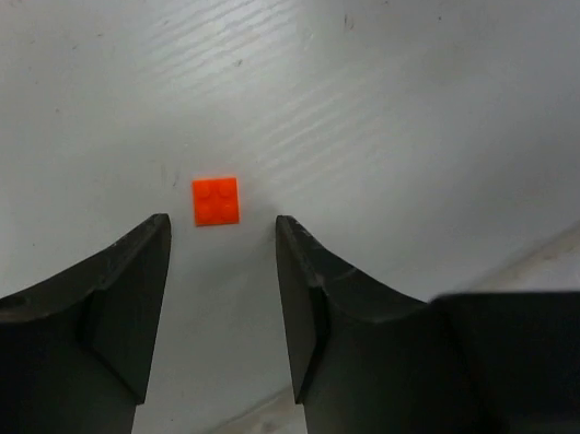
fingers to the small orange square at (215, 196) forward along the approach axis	1.1 centimetres
